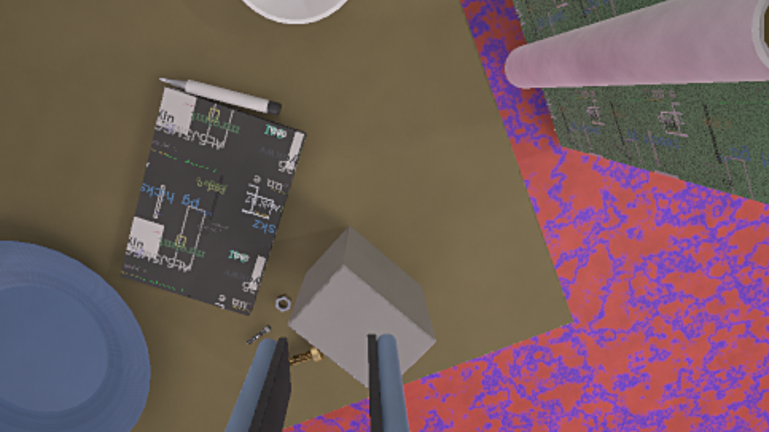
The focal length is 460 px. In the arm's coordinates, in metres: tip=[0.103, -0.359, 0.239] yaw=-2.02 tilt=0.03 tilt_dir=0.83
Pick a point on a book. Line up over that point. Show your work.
Book: at (210, 201)
Spot straight below the gripper: (359, 170)
Gap right in the image ~ -0.126 m
Gap up in the image ~ -0.021 m
Image right, in the arm's axes = (cos(yaw), sin(yaw)) = (cos(-2.02), sin(-2.02)) = (-0.434, -0.901)
Image up, in the arm's axes = (-sin(yaw), cos(yaw)) = (0.901, -0.434)
Move = gap right * image right + gap up * image up = -0.126 * (-0.434, -0.901) + (-0.021) * (0.901, -0.434) = (0.036, 0.123) m
Goal = tip + move = (0.103, -0.359) + (0.036, 0.123) = (0.139, -0.236) m
Length of the move = sqrt(0.036**2 + 0.123**2) = 0.128 m
Lined up to begin with (within 0.02 m)? 0.128 >= 0.02, so no
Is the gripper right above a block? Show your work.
Block: at (360, 306)
Spot straight below the gripper: (359, 170)
Gap right in the image ~ 0.000 m
Gap up in the image ~ -0.079 m
Image right, in the arm's axes = (cos(yaw), sin(yaw)) = (cos(-2.02), sin(-2.02)) = (-0.434, -0.901)
Image up, in the arm's axes = (-sin(yaw), cos(yaw)) = (0.901, -0.434)
Move = gap right * image right + gap up * image up = 0.000 * (-0.434, -0.901) + (-0.079) * (0.901, -0.434) = (-0.071, 0.034) m
Goal = tip + move = (0.103, -0.359) + (-0.071, 0.034) = (0.032, -0.325) m
Length of the move = sqrt((-0.071)**2 + 0.034**2) = 0.079 m
Lined up (within 0.02 m)? 0.079 >= 0.02, so no
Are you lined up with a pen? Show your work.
Pen: at (226, 96)
Spot straight below the gripper: (359, 170)
Gap right in the image ~ -0.104 m
Gap up in the image ~ 0.065 m
Image right, in the arm's axes = (cos(yaw), sin(yaw)) = (cos(-2.02), sin(-2.02)) = (-0.434, -0.901)
Image up, in the arm's axes = (-sin(yaw), cos(yaw)) = (0.901, -0.434)
Move = gap right * image right + gap up * image up = -0.104 * (-0.434, -0.901) + 0.065 * (0.901, -0.434) = (0.104, 0.065) m
Goal = tip + move = (0.103, -0.359) + (0.104, 0.065) = (0.207, -0.294) m
Length of the move = sqrt(0.104**2 + 0.065**2) = 0.123 m
Lined up (within 0.02 m)? 0.123 >= 0.02, so no
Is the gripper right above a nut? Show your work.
Nut: at (281, 306)
Spot straight below the gripper: (359, 170)
Gap right in the image ~ -0.076 m
Gap up in the image ~ -0.122 m
Image right, in the arm's axes = (cos(yaw), sin(yaw)) = (cos(-2.02), sin(-2.02)) = (-0.434, -0.901)
Image up, in the arm's axes = (-sin(yaw), cos(yaw)) = (0.901, -0.434)
Move = gap right * image right + gap up * image up = -0.076 * (-0.434, -0.901) + (-0.122) * (0.901, -0.434) = (-0.077, 0.121) m
Goal = tip + move = (0.103, -0.359) + (-0.077, 0.121) = (0.026, -0.238) m
Length of the move = sqrt((-0.077)**2 + 0.121**2) = 0.143 m
Lined up (within 0.02 m)? 0.143 >= 0.02, so no
